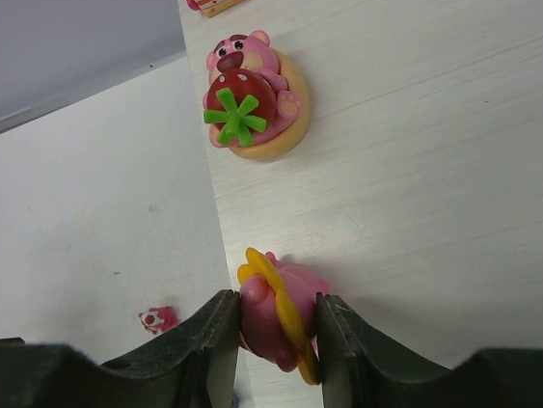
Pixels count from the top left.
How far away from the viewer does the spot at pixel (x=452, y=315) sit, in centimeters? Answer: 15.9 cm.
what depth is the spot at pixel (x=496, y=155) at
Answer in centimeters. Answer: 16.2 cm.
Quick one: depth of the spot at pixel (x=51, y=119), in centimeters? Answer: 75.6 cm.
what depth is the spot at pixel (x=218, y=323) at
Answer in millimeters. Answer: 102 mm.
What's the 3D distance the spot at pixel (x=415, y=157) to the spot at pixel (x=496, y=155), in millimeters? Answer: 33 mm.
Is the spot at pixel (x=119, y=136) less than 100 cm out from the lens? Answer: Yes.
